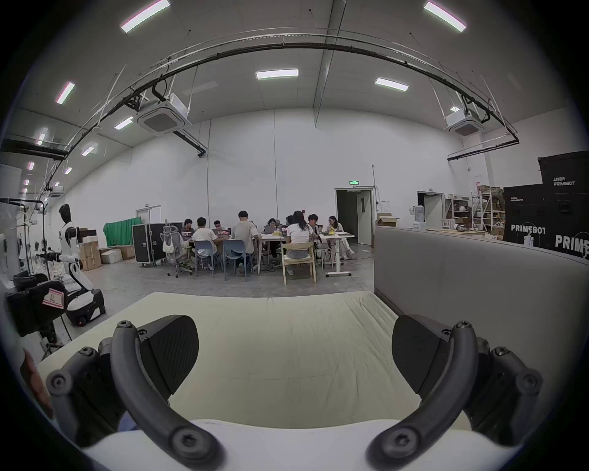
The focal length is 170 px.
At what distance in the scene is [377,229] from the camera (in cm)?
120.1

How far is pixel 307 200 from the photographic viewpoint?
5.976m

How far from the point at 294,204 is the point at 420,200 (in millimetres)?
5900

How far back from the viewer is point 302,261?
291.9 cm

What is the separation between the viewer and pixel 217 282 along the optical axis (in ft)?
9.901

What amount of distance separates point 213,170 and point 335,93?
521.0 centimetres

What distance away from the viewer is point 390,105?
16.186ft

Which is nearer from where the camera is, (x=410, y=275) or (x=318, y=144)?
(x=410, y=275)

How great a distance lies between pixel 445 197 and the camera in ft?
19.963

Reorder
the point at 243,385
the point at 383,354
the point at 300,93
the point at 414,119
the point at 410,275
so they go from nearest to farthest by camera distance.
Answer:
the point at 243,385, the point at 383,354, the point at 410,275, the point at 300,93, the point at 414,119

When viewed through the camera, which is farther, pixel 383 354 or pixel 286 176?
pixel 286 176

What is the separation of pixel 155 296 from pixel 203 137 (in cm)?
673.8

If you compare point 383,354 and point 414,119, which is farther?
point 414,119

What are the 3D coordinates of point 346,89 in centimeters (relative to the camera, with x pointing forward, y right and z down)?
(436.2, 175.0, -494.9)

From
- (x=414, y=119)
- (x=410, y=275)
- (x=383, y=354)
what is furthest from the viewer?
(x=414, y=119)

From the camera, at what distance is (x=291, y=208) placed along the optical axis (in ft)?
19.640

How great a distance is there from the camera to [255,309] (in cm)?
110.6

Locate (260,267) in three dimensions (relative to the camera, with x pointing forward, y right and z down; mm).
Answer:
(3999, -798, 735)

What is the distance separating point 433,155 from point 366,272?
7218 mm

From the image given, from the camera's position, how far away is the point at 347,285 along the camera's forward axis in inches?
105.72

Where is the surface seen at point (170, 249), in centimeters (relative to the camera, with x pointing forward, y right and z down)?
(315.9, -267.0, 30.0)

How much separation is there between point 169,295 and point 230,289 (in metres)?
1.512

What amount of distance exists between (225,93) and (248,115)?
150.9 centimetres
